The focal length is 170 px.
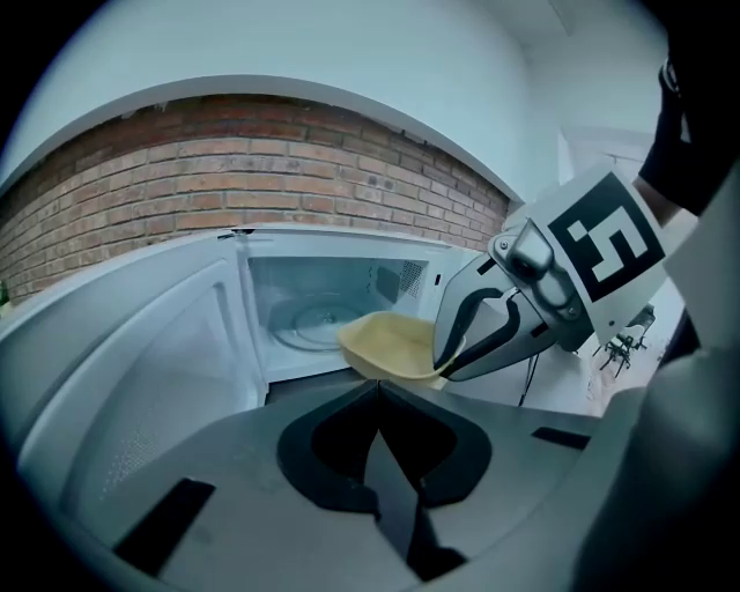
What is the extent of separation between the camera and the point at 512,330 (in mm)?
114

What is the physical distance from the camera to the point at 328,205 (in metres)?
0.55

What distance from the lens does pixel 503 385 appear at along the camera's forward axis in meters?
0.31

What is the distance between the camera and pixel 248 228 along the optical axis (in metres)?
0.16

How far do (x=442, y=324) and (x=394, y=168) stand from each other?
27.39 inches

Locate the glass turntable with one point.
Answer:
(304, 324)

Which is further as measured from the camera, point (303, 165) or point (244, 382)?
point (303, 165)

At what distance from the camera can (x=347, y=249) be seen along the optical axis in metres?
0.22

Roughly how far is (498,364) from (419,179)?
789mm

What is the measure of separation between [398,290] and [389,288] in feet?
0.13

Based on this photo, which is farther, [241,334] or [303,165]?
[303,165]

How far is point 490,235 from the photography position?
104.6cm

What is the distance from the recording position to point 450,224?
84.2 cm

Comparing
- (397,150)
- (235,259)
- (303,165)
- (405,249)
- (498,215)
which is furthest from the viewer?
(498,215)

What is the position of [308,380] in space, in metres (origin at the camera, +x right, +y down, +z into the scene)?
(-0.117, 0.154, 0.287)

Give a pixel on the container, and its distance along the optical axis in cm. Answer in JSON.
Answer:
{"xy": [387, 343], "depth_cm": 25.7}

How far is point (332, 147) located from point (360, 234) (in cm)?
50.5

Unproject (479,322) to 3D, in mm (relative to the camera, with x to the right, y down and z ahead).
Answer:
(393, 96, 583)

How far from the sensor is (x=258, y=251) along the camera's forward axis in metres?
0.17
